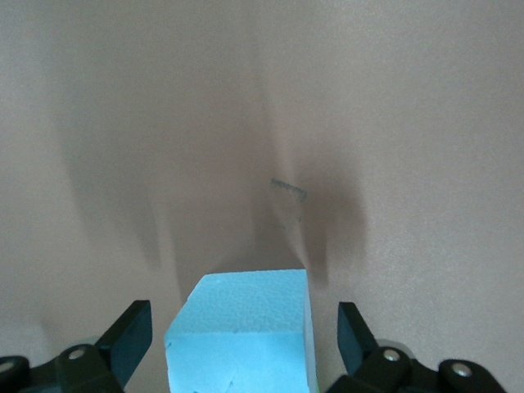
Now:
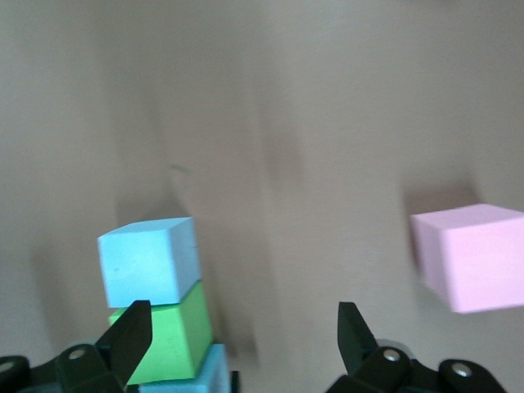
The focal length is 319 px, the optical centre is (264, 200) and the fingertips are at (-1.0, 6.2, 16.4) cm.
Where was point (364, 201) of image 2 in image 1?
out of view
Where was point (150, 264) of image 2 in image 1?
[260, 391]
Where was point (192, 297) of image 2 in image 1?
out of view
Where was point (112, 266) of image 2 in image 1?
[187, 389]
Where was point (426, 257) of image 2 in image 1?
out of view
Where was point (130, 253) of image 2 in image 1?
[222, 368]
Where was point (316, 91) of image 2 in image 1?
out of view
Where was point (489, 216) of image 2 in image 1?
out of view
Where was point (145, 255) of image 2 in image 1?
[252, 374]
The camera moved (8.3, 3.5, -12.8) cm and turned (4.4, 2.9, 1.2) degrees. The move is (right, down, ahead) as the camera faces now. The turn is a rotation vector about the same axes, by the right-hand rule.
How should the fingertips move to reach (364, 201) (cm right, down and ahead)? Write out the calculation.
Match in image 1: out of view, so can't triangulate
Estimated depth ≈ 28.3 cm
Right of the camera = (x - centre x) · depth / focal length = (364 - 264) · 28.3 / 319 = 8.9 cm
Down from the camera = (y - centre y) · depth / focal length = (201 - 200) · 28.3 / 319 = 0.1 cm
From the fingertips = (right, down, depth) - fingertips = (8.9, 0.1, 28.3) - (-1.0, 6.2, 16.4) = (9.9, -6.1, 11.9) cm
Between the fingers? no
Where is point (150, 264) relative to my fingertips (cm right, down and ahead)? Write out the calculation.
Match in image 1: (260, 391)
Lens distortion: small
Without the rotation = (260, 391) rotated by (-4.4, -2.9, -1.2) degrees = (248, 427)
Shift in y = 427 - 264 = 163 px
Pixels from centre = 427 - 200 = 227 px
Depth = (focal length · move down - pixels from centre · move ahead) / shift = (319 · 3.5 - 227 · (-12.8)) / 163 = (1116.5 - (-2905.6)) / 163 = 4022.1 / 163 = 24.7 cm
Right of the camera ≈ -8.9 cm
Down from the camera ≈ 5.1 cm
From the fingertips = (right, down, depth) - fingertips = (-8.9, 5.1, 24.7) - (-1.0, 6.2, 16.4) = (-7.9, -1.1, 8.3) cm
Between the fingers? no
